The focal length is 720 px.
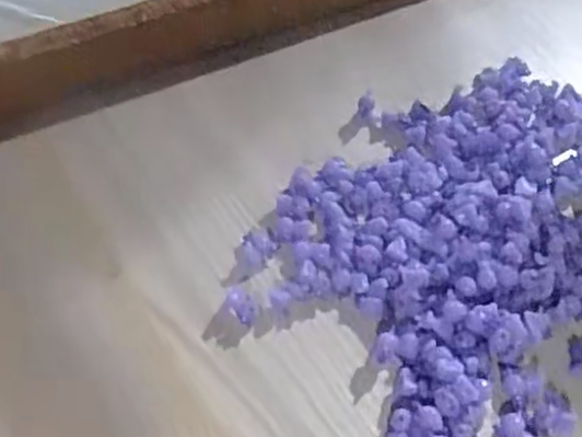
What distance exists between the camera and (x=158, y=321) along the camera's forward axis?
0.352 m

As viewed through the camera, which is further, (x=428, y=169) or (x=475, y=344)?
(x=428, y=169)

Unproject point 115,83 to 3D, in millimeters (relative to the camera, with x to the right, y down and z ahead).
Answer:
(-105, -81, 424)

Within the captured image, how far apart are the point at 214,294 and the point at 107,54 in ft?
0.526

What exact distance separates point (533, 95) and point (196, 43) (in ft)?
0.725

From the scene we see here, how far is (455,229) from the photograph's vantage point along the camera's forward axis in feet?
1.268

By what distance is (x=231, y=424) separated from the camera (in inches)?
12.76

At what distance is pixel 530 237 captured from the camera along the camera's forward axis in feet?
1.279

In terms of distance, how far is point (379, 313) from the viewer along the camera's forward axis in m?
0.365

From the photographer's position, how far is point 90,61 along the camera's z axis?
1.359 feet

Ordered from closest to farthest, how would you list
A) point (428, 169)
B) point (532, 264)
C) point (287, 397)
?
point (287, 397) < point (532, 264) < point (428, 169)

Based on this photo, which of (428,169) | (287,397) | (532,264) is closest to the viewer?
(287,397)

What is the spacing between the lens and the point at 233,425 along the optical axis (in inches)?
12.76

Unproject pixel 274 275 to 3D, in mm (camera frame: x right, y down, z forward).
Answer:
(-9, 29, 374)

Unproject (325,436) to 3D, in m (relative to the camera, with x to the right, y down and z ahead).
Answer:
(0.015, 0.098, 0.328)

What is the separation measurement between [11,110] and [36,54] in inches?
1.36

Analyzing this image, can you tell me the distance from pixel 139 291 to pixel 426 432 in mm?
152

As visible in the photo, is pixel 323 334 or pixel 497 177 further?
pixel 497 177

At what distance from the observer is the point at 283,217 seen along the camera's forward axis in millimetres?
392

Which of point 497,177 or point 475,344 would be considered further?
point 497,177

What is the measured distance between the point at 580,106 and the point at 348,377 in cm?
24.9

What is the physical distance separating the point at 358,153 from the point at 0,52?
0.214 metres

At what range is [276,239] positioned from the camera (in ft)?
1.266
